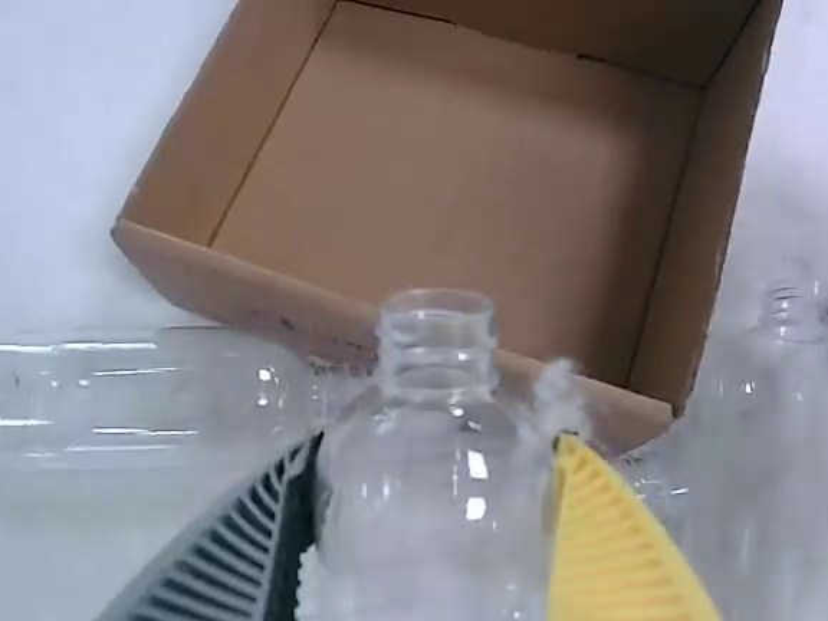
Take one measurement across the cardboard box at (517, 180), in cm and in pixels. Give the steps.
Physical span: about 16.2 cm
Edges: (185, 96), (728, 234)
Span in pixels = sqrt((728 - 185)^2 + (234 - 96)^2) = 560 px
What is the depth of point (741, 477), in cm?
19.1
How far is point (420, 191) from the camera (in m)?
0.229
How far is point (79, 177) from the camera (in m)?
0.241
